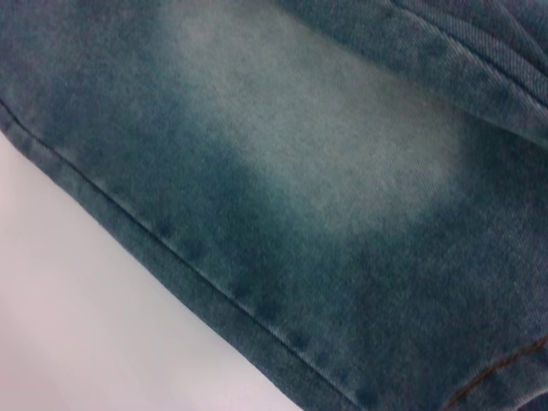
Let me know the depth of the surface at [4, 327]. 27.3 cm.
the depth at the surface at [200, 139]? 25.5 cm.
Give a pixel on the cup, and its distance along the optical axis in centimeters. I can't see the cup here.
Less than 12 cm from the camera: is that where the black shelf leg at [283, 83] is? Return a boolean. I don't see the black shelf leg anywhere in the frame.
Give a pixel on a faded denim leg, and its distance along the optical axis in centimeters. [325, 171], 23.3 cm
